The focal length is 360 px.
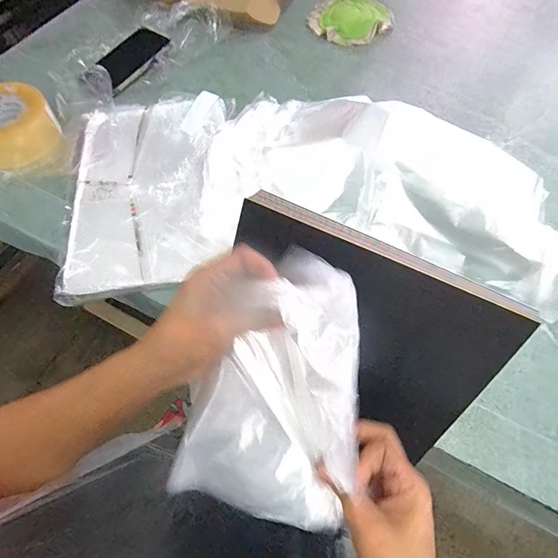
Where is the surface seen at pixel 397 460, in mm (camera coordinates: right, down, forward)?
(84, 130, 255)

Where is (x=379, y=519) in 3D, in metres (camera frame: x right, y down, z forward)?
(0.068, 0.163, 0.243)

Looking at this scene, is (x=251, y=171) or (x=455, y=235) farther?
(x=251, y=171)

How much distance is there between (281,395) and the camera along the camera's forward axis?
0.890 feet

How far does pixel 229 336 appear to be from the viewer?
0.860 ft

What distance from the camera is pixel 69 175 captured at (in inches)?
20.40

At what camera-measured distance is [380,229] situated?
16.95 inches

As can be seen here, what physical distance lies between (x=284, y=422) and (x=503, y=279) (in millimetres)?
292

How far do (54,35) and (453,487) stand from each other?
1.53 meters

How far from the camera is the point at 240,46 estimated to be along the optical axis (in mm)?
663

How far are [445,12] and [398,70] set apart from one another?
270 millimetres

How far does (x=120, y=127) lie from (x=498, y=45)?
2.466 feet

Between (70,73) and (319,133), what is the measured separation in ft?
1.54

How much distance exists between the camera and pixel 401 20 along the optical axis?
76.6 cm

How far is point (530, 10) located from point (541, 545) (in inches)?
55.58

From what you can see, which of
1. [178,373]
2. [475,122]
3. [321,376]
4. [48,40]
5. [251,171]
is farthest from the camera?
[48,40]

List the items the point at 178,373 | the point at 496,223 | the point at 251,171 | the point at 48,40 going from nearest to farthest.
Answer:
the point at 178,373, the point at 496,223, the point at 251,171, the point at 48,40

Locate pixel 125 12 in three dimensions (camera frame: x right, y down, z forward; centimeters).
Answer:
(-30.4, -52.9, 70.8)

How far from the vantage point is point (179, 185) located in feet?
1.63

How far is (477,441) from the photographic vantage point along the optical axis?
1.254 feet

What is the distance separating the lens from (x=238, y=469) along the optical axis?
0.27 meters

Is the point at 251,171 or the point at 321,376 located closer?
the point at 321,376

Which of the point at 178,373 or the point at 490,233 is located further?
the point at 490,233
